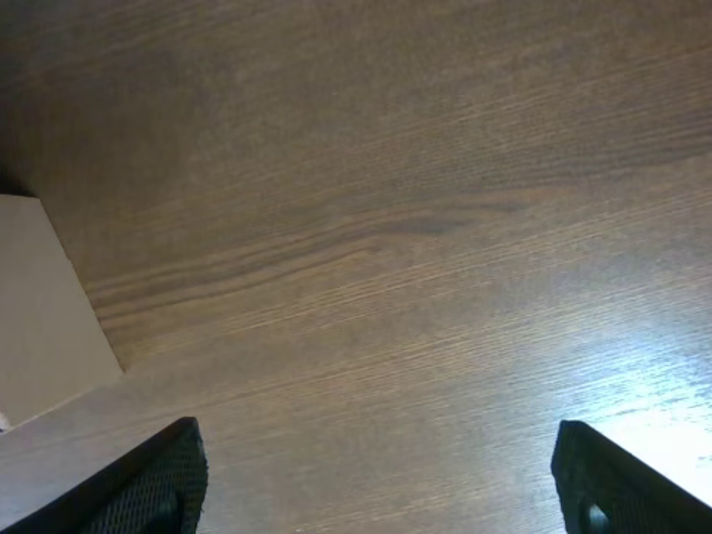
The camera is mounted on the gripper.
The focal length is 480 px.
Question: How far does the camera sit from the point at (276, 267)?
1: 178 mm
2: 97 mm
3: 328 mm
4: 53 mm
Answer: 3

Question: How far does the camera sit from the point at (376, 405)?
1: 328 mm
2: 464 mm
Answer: 1

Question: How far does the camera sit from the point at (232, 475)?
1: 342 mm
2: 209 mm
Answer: 1

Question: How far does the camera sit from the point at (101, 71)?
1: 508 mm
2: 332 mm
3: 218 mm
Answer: 2

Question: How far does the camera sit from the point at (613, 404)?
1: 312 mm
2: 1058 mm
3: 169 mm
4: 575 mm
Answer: 1

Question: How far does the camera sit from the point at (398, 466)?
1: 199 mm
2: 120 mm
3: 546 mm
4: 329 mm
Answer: 4

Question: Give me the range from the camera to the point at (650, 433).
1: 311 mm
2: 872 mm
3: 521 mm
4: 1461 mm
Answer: 1

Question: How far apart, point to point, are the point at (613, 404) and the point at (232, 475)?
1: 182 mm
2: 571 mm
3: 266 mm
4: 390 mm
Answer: 3

